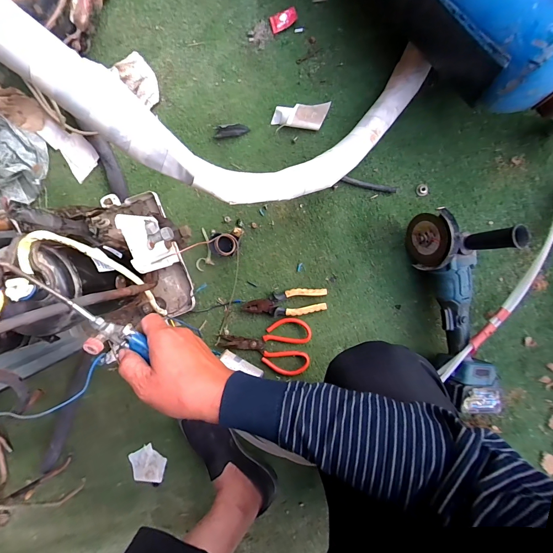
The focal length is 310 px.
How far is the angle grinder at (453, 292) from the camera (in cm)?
51.2
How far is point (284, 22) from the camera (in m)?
0.569
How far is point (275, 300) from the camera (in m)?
0.613
